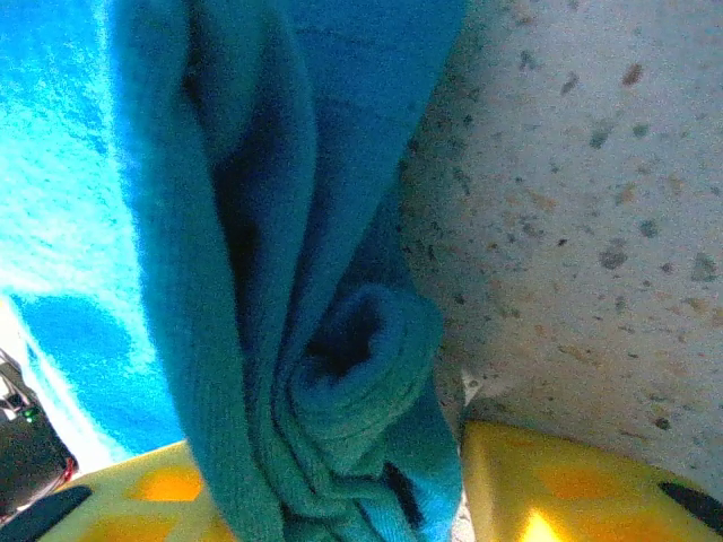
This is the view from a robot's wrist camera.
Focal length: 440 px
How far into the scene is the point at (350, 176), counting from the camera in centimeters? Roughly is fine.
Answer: approx. 6 cm
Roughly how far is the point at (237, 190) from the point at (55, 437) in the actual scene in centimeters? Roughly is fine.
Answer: approx. 40 cm
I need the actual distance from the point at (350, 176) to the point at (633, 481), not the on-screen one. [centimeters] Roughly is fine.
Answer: approx. 6 cm
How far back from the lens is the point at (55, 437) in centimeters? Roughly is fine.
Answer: approx. 35 cm
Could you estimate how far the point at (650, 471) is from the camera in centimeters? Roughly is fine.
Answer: approx. 7 cm
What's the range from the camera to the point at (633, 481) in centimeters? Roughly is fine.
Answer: approx. 6 cm
